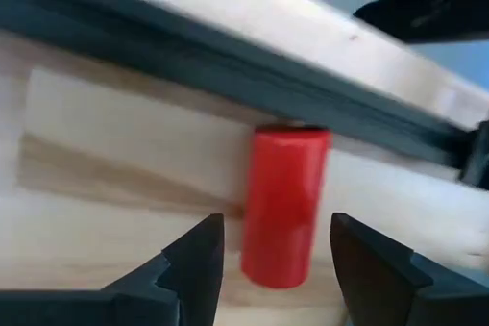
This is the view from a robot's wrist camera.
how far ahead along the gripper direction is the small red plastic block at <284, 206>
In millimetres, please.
8 millimetres
